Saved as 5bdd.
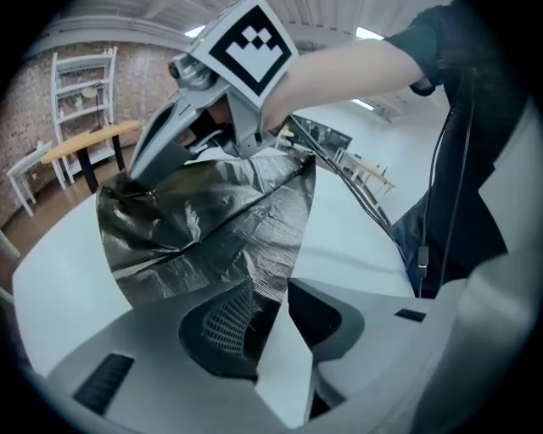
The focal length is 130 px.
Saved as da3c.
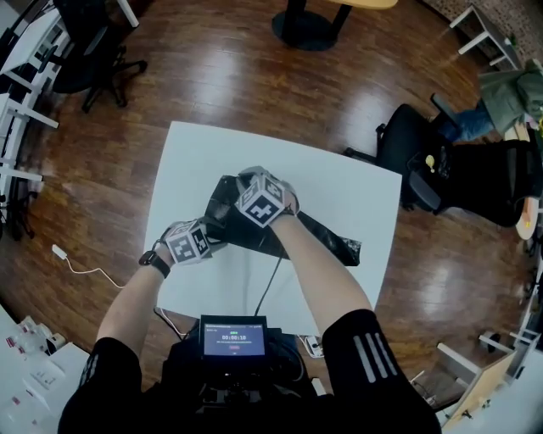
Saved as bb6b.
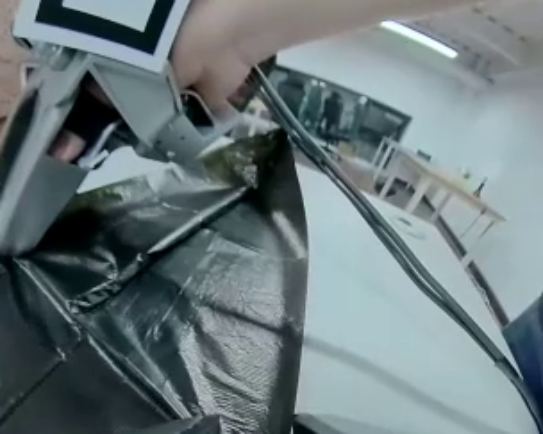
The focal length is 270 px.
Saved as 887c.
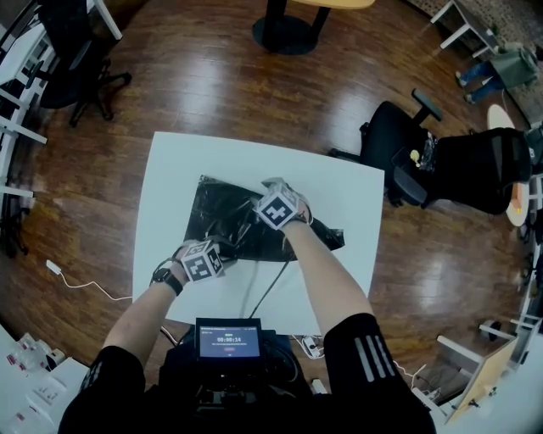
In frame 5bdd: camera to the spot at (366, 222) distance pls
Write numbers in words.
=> Twenty-eight centimetres.
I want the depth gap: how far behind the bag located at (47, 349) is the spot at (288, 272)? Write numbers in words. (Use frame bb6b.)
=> Twelve centimetres.
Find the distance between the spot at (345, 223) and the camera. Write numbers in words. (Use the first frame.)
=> Twenty-five centimetres.
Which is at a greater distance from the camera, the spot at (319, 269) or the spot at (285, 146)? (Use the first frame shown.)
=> The spot at (285, 146).
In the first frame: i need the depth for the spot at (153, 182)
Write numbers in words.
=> Nine centimetres.
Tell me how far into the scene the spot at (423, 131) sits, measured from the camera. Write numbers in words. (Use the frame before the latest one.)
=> Four hundred seventy-six centimetres.
